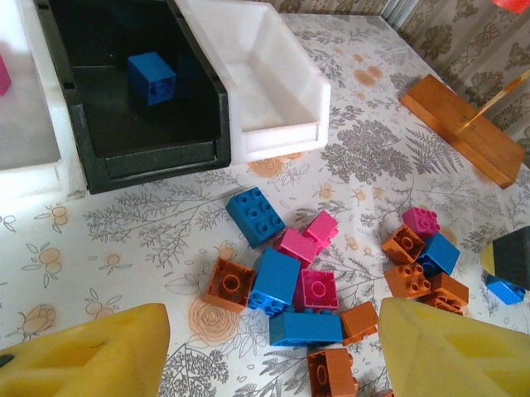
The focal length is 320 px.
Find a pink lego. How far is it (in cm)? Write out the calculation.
Pixel: (320, 231)
Endpoints: (311, 222), (330, 241)
Size in the image = sqrt((330 - 311)^2 + (241 - 222)^2) = 27 px
Real size: about 2.6 cm
Distance = focal length * real size / size in the image = 320 * 2.6 / 27 = 30.8 cm
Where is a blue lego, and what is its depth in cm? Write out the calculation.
Pixel: (249, 208)
Endpoints: (240, 194), (270, 238)
Size in the image = sqrt((270 - 240)^2 + (238 - 194)^2) = 53 px
Real size: about 4.8 cm
Distance = focal length * real size / size in the image = 320 * 4.8 / 53 = 29.0 cm
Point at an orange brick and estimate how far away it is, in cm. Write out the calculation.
Pixel: (359, 320)
Endpoints: (350, 308), (363, 337)
Size in the image = sqrt((363 - 350)^2 + (337 - 308)^2) = 32 px
Real size: about 2.5 cm
Distance = focal length * real size / size in the image = 320 * 2.5 / 32 = 25.0 cm
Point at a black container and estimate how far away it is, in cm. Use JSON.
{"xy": [161, 153], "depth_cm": 26.2}
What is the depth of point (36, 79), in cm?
30.4
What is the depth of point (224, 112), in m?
0.279
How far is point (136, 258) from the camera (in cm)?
25.4
